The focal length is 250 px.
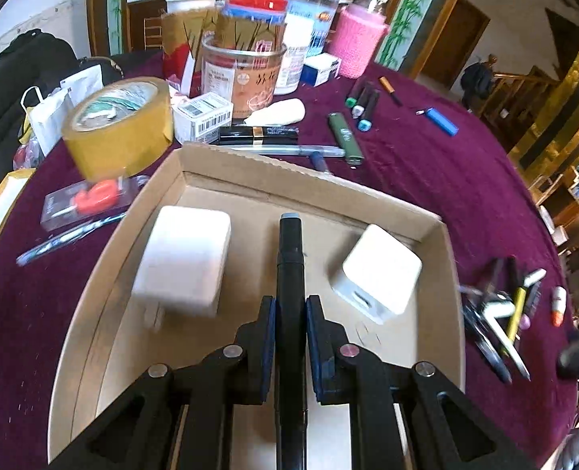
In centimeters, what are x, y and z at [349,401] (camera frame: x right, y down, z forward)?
(1.9, 5.3, 6.4)

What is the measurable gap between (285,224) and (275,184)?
0.117 feet

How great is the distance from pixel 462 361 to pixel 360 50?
0.451 meters

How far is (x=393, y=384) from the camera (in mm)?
64

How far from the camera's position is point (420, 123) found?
0.350 m

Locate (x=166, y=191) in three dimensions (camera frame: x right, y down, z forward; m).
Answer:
(-0.084, -0.030, 0.152)

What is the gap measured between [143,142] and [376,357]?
20.9 centimetres

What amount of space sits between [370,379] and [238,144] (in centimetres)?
20.5

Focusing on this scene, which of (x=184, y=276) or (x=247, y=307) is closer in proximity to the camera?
(x=184, y=276)

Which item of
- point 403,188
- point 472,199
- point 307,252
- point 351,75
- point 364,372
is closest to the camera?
point 364,372

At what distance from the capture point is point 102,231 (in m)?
0.144

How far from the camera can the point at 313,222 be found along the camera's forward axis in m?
0.180

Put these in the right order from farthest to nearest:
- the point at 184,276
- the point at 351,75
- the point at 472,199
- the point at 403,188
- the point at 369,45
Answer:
the point at 351,75
the point at 369,45
the point at 472,199
the point at 403,188
the point at 184,276

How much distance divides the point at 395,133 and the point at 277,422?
13.61 inches

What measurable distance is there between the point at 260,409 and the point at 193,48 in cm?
31.6

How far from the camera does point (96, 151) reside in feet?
0.464

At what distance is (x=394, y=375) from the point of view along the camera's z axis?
67 mm

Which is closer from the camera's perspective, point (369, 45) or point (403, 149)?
point (403, 149)

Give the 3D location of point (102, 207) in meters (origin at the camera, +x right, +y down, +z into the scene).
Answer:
(-0.143, -0.022, 0.149)

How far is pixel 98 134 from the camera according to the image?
13.3 cm

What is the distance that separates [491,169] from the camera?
1.178ft

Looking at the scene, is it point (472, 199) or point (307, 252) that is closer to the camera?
point (307, 252)

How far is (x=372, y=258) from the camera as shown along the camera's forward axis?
14.8cm
